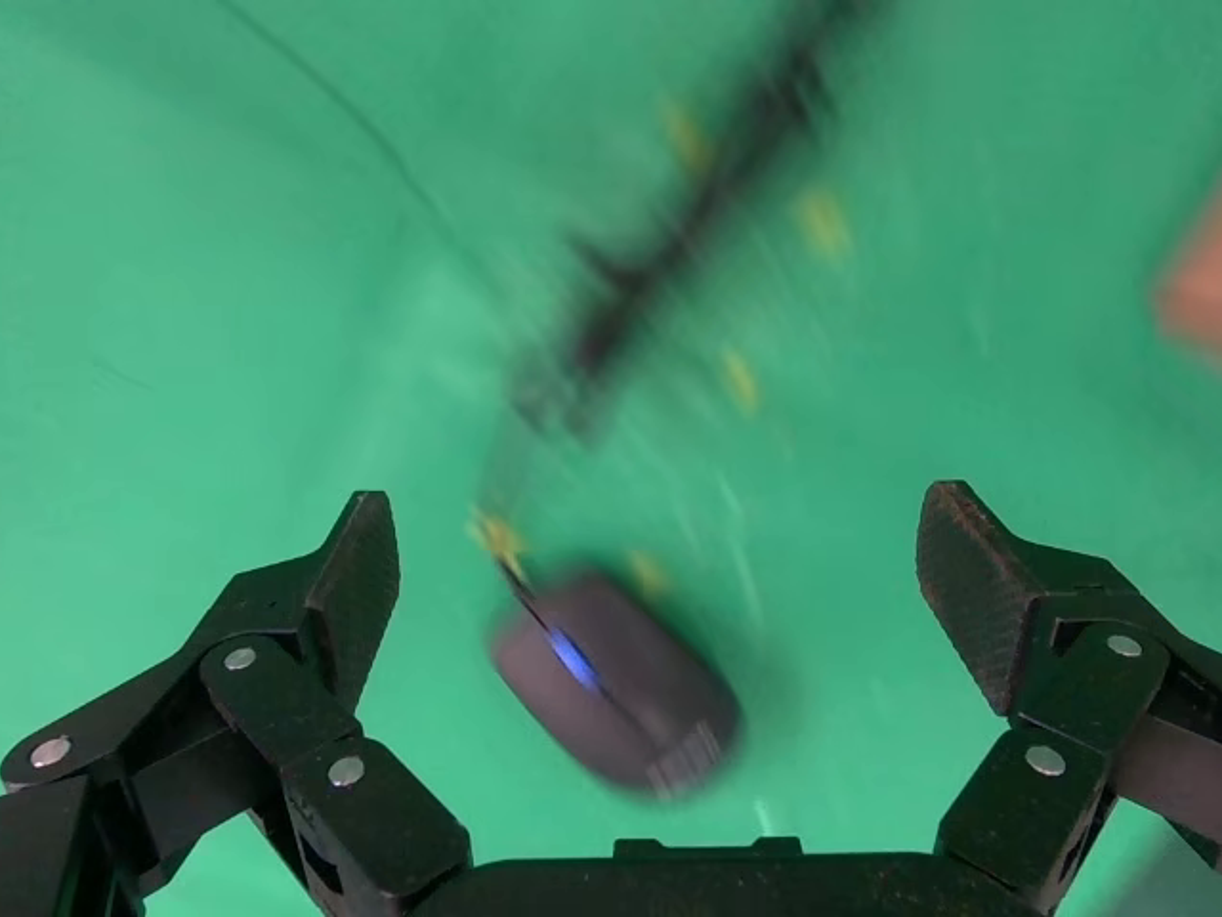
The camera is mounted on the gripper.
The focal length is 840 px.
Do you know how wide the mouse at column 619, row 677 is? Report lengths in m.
0.063 meters or so.

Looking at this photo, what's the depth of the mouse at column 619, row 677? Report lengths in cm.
It's roughly 31.9 centimeters from the lens.

